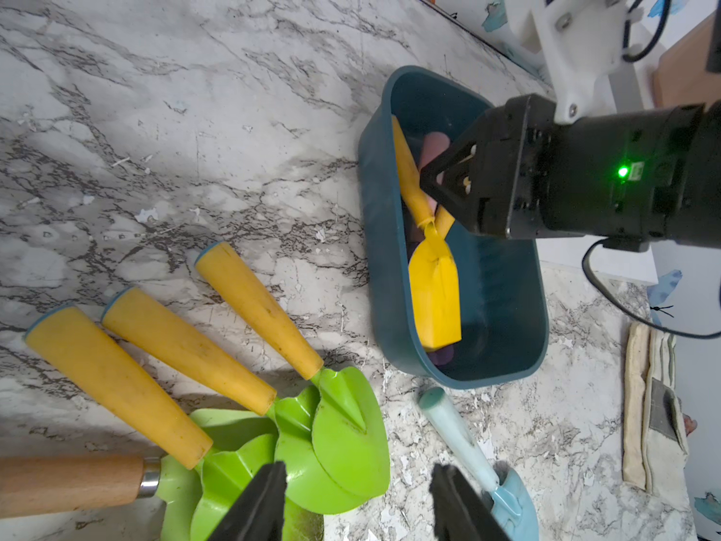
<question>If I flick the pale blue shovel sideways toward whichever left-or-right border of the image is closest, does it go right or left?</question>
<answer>right</answer>
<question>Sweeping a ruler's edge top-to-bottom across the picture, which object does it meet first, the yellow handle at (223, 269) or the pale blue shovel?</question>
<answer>the yellow handle</answer>
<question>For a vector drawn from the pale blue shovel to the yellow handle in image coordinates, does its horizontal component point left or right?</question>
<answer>left</answer>
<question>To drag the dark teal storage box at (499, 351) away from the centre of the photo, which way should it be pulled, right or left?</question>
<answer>right</answer>
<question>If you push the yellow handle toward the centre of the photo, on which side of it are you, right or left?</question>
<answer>left</answer>
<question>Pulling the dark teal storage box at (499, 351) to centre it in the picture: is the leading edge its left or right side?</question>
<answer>left</answer>
